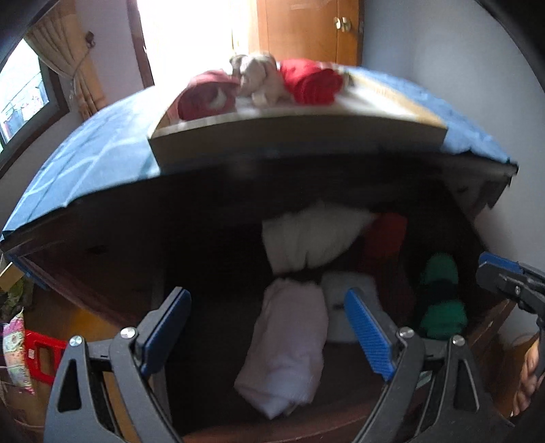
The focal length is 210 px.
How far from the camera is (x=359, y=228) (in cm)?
25.4

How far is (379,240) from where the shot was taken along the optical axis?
0.244 meters

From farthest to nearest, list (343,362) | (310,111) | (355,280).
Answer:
(355,280), (343,362), (310,111)

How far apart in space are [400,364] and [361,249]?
23.0 centimetres

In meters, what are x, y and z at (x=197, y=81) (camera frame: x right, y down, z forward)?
(-0.074, -0.163, 0.172)

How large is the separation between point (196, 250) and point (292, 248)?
0.127 metres

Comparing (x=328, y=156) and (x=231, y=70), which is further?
(x=231, y=70)

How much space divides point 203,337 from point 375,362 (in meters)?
0.187

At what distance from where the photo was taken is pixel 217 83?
0.177 metres

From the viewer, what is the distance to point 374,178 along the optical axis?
0.650 ft

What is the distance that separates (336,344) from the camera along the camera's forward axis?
18.9 cm

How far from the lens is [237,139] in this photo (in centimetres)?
14.3

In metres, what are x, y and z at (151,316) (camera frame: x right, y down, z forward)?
(-0.052, 0.038, 0.079)

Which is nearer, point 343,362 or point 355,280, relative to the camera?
point 343,362

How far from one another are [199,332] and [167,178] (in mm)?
163

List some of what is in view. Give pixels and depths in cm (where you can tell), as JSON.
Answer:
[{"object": "shallow tray", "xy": [300, 136], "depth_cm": 15.1}, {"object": "open drawer", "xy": [238, 432]}, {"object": "blue cloth", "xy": [88, 161]}]

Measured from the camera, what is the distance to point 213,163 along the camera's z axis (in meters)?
0.149

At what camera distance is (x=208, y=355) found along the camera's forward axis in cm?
18.9
